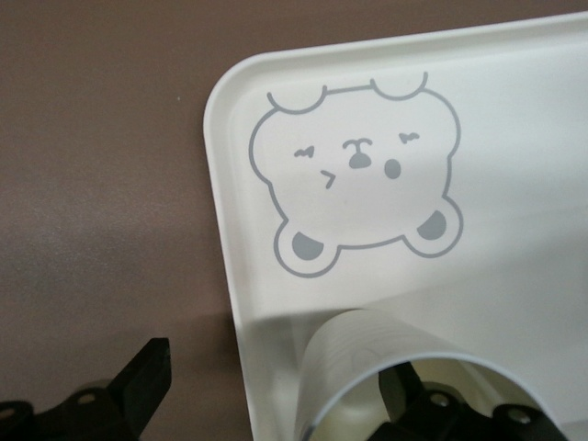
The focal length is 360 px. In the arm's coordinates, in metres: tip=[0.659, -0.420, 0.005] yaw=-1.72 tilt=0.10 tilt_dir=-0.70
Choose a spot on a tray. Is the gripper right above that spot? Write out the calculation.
Tray: at (514, 138)
Where the gripper would land: (274, 352)
Gap right in the picture: about 0.120 m
Gap up in the picture: about 0.103 m
Picture right, in the arm's axes = (cos(yaw), sin(yaw)) = (cos(-1.72), sin(-1.72)) = (-0.149, -0.989)
Picture up, in the arm's axes = (-sin(yaw), cos(yaw)) = (0.989, -0.149)
Move = gap right * picture right + gap up * picture up = 0.120 * (-0.149, -0.989) + 0.103 * (0.989, -0.149) = (0.084, -0.134) m
Goal = tip + move = (0.659, -0.420) + (0.084, -0.134) = (0.743, -0.554) m
Length of the move = sqrt(0.084^2 + (-0.134)^2) = 0.158 m
Lined up (within 0.02 m)? 0.158 >= 0.02, so no
